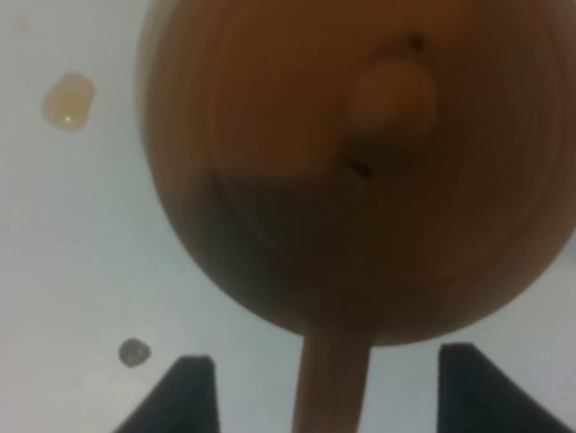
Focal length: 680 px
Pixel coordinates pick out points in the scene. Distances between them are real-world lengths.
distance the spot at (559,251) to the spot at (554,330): 1.0 inches.
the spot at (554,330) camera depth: 7.7 inches.
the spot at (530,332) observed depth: 7.8 inches.
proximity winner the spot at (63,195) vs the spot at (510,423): The spot at (510,423).
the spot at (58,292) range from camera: 7.7 inches.
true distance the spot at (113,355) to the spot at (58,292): 1.0 inches.
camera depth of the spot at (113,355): 7.9 inches.
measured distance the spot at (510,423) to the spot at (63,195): 5.5 inches.
